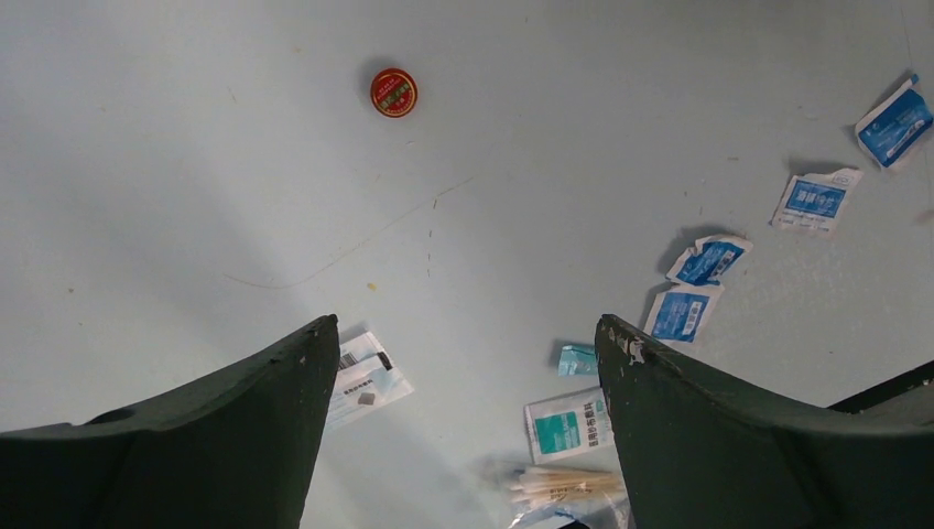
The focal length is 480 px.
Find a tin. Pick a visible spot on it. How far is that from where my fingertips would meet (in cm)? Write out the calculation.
Where the fingertips would meet: at (465, 326), depth ~ 14.9 cm
Tin: at (393, 90), depth ~ 26.0 cm
Forward = object depth - fingertip depth = 26.0 - 14.9 = 11.1 cm
Right of the fingertips ~ -4.1 cm
Down from the fingertips ~ -11.5 cm
Straight-line distance = sqrt(forward**2 + right**2 + down**2) = sqrt(11.1**2 + (-4.1)**2 + (-11.5)**2) = 16.5 cm
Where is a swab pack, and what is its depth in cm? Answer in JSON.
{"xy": [561, 483], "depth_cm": 37.8}
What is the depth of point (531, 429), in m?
0.364
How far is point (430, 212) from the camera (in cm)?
29.5
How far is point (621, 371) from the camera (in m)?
0.122
